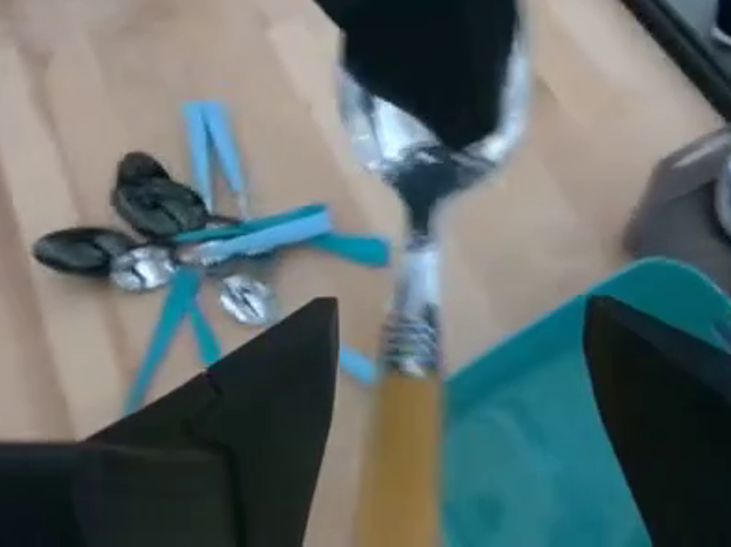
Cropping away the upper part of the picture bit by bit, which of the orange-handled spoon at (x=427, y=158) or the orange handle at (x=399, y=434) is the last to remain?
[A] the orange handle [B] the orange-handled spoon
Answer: [A]
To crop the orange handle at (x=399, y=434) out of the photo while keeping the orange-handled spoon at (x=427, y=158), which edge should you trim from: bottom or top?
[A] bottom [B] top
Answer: [A]
